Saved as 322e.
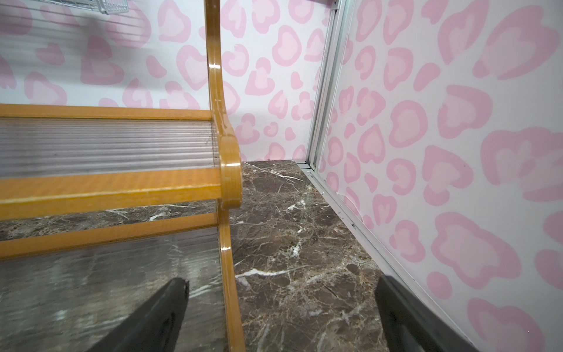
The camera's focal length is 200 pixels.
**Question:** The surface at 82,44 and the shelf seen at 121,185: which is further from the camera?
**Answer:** the surface at 82,44

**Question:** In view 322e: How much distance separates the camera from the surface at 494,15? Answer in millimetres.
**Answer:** approximately 225 mm

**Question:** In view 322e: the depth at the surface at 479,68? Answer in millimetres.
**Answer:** approximately 239 mm

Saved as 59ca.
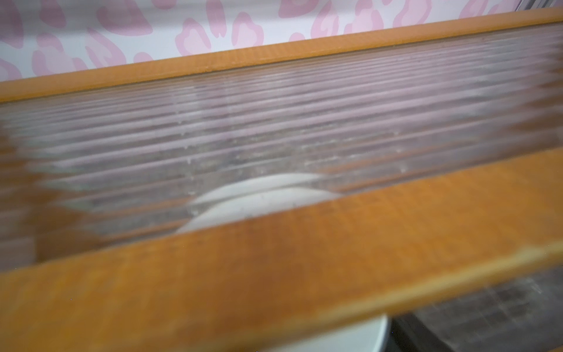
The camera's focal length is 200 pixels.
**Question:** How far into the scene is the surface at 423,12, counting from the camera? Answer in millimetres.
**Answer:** approximately 347 mm

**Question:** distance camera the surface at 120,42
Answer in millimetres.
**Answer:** approximately 277 mm

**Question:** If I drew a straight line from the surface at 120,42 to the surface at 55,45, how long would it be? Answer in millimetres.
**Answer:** approximately 82 mm

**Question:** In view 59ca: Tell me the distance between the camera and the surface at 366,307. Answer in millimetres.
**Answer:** approximately 51 mm

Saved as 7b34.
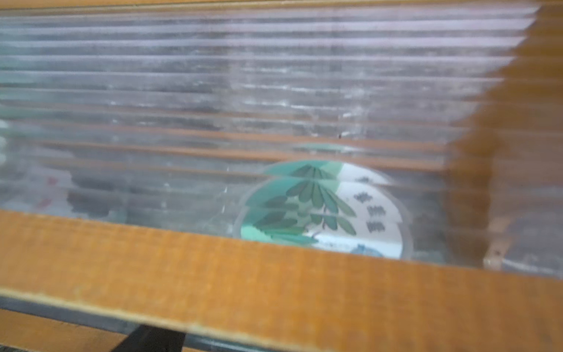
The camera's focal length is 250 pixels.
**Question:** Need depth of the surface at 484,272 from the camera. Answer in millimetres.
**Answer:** approximately 50 mm

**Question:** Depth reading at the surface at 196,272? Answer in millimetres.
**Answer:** approximately 62 mm

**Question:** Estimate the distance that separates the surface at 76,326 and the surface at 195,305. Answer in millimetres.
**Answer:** approximately 217 mm

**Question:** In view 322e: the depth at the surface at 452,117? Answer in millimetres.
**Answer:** approximately 267 mm

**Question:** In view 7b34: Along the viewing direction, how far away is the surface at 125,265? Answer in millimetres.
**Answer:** approximately 66 mm

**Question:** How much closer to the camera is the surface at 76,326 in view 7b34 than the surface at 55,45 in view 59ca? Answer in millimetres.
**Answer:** 63 mm

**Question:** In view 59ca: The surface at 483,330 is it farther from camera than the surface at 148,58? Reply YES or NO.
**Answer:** NO

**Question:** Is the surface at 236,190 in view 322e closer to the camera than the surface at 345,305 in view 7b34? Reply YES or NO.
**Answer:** NO

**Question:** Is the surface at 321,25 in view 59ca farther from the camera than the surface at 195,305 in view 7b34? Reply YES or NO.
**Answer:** YES

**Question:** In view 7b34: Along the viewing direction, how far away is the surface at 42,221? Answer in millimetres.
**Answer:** approximately 77 mm

